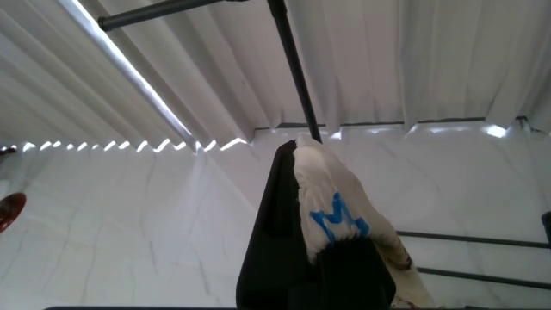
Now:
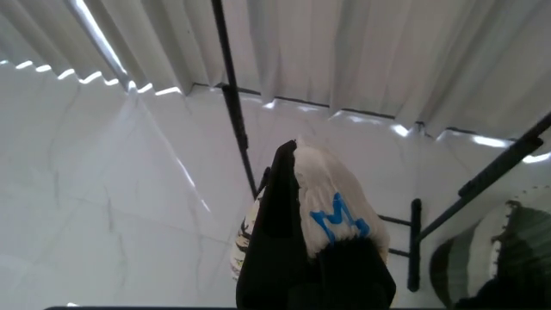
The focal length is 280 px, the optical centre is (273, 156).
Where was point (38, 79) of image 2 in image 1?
[121, 156]
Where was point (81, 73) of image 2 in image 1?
[153, 143]
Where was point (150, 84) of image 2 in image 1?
[214, 141]
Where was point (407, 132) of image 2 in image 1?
[506, 131]
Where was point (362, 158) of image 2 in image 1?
[457, 172]
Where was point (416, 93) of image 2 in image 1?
[508, 86]
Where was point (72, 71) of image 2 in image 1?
[146, 143]
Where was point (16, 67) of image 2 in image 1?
[104, 149]
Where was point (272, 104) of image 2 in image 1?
[339, 133]
